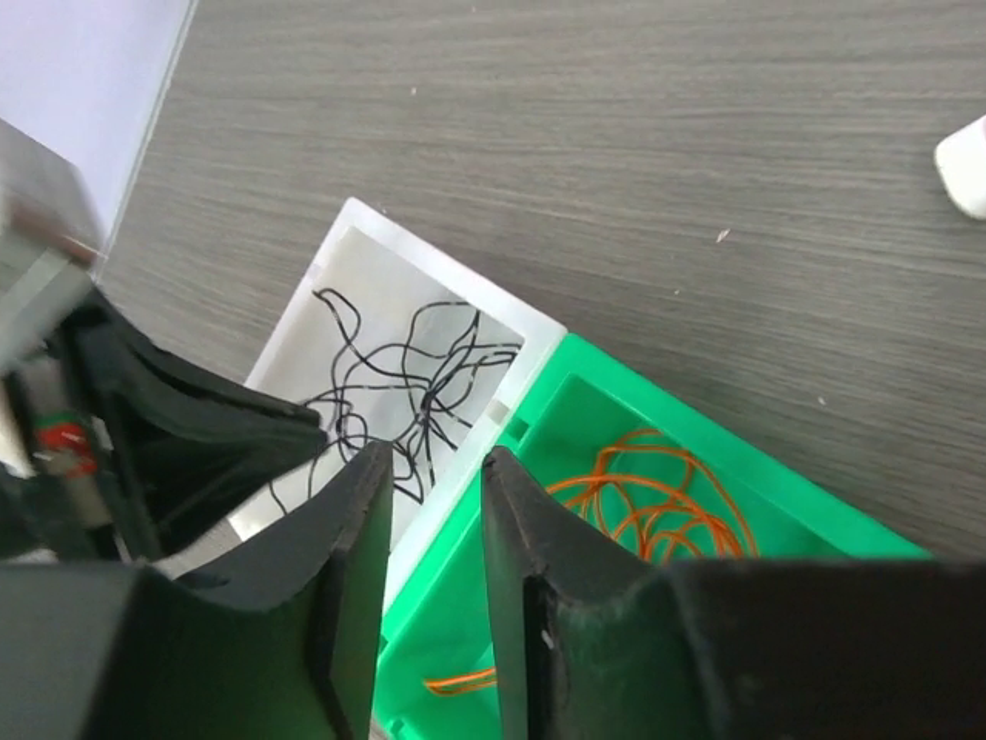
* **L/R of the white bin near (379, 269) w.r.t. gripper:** Left.
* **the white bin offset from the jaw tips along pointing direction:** 15 centimetres.
